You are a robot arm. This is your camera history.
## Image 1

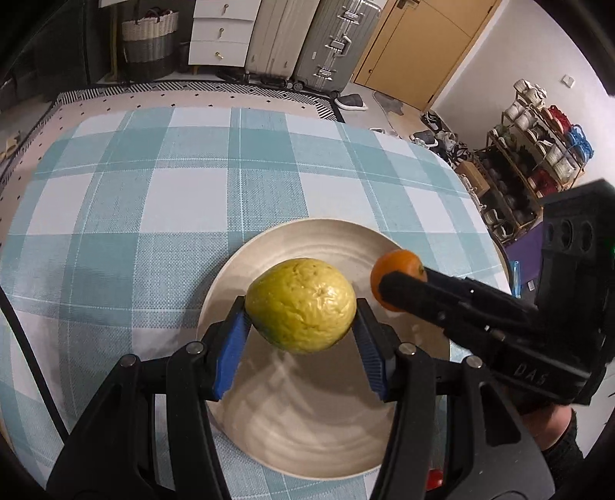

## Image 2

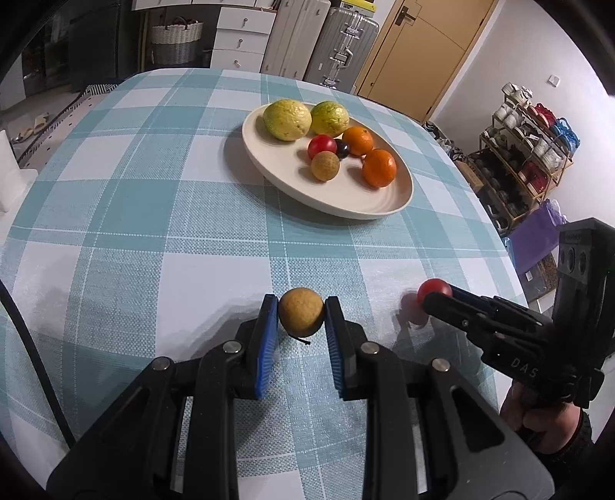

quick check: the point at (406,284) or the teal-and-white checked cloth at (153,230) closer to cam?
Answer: The teal-and-white checked cloth at (153,230)
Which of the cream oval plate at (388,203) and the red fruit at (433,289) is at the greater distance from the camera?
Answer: The cream oval plate
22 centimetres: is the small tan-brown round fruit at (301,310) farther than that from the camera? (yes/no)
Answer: No
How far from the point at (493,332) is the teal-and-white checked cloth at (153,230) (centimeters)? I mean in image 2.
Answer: 24.8 centimetres
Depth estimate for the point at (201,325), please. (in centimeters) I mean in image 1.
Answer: 11.9 centimetres
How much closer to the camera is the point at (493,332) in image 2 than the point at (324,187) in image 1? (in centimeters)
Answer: 13.3 centimetres
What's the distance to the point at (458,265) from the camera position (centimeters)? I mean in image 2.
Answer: 23.5 centimetres
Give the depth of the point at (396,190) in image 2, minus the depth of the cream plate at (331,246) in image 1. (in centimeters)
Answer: 6.6 centimetres
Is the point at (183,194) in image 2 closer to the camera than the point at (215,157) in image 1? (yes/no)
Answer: Yes
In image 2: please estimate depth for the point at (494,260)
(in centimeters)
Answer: 27.6 centimetres
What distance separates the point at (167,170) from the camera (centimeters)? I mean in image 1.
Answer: 19.2 centimetres
